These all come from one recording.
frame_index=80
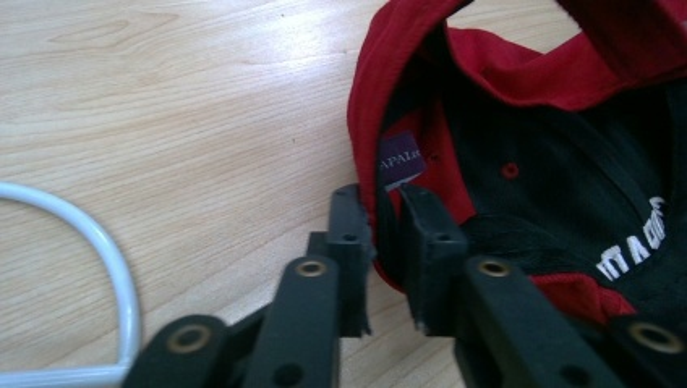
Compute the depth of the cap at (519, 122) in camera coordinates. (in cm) 16.5
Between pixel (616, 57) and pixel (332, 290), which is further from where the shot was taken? pixel (616, 57)
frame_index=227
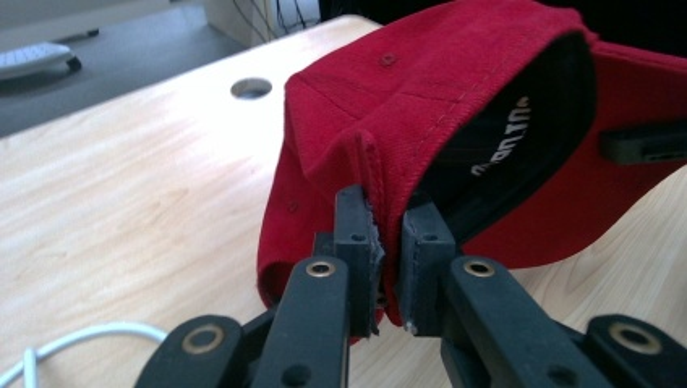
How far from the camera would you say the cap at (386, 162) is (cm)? 9.3
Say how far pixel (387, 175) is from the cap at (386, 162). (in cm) 0.4
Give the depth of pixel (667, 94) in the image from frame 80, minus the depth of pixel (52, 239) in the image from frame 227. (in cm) -9.7
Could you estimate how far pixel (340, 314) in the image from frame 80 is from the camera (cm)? 7.6
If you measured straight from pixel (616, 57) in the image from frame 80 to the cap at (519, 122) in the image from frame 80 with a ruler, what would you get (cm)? 7.4
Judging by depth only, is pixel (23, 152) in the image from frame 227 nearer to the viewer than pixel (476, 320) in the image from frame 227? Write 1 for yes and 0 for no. 0
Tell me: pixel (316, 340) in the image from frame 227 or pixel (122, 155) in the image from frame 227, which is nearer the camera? pixel (316, 340) in the image from frame 227
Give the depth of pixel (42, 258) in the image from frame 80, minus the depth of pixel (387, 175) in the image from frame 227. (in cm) 2.5
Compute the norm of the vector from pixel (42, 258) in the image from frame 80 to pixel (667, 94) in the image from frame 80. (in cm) 28.0
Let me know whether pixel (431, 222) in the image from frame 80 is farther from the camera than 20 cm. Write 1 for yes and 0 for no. 0
